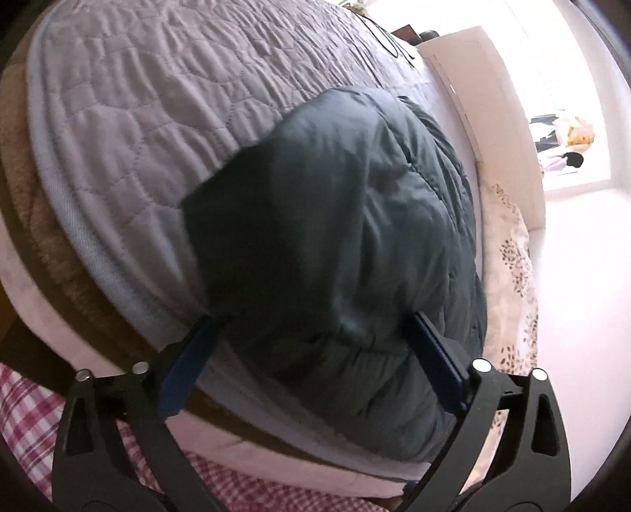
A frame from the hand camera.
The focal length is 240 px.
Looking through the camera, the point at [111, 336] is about 7.5cm away.
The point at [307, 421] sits 13.9cm from the camera.
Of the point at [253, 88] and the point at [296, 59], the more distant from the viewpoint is the point at [296, 59].
